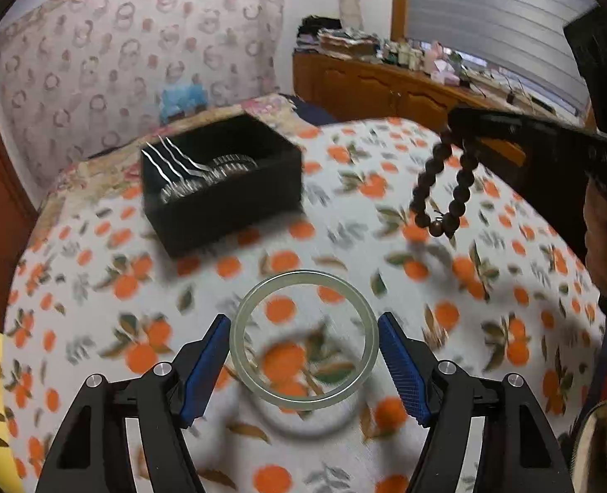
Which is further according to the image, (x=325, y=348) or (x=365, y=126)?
(x=365, y=126)

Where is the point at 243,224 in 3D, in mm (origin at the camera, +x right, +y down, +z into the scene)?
(-50, -18, 211)

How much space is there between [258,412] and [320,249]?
0.13 meters

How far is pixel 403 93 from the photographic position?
1187 millimetres

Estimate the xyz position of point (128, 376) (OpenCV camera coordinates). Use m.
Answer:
(-0.120, 0.087, 0.127)

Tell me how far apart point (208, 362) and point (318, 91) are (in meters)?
2.14

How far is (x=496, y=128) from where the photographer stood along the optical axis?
0.10 meters

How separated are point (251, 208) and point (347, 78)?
172.3 centimetres

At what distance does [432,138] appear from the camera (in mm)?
361

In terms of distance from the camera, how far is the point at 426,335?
0.15m

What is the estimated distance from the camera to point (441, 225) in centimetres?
17.8

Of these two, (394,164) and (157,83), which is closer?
(394,164)

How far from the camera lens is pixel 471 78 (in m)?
1.05

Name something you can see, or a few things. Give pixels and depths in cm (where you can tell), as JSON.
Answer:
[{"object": "dark brown wooden bead bracelet", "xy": [443, 193]}, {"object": "black rectangular box", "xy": [222, 202], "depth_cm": 18.3}, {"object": "pale green translucent bangle", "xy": [304, 339]}]

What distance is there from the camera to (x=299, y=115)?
1156 mm

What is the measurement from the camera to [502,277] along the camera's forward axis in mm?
182

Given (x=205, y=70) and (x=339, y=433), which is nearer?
(x=339, y=433)

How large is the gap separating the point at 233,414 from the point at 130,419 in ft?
0.24
